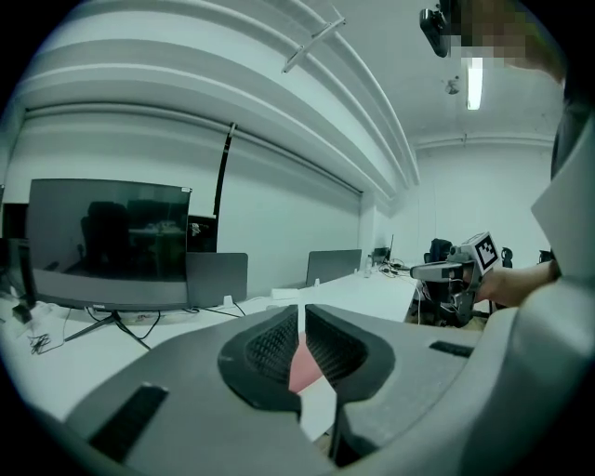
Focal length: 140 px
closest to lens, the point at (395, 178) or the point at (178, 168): point at (178, 168)
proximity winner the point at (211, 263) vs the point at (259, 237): point at (211, 263)
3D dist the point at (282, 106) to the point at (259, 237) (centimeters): 93.5
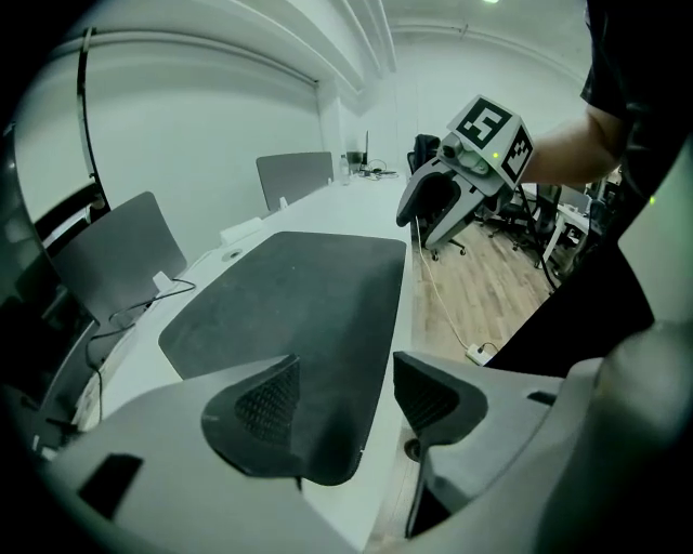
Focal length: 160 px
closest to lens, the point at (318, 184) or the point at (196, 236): point at (196, 236)
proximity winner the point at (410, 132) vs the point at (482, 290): point at (482, 290)
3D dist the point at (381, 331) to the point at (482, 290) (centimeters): 148.9
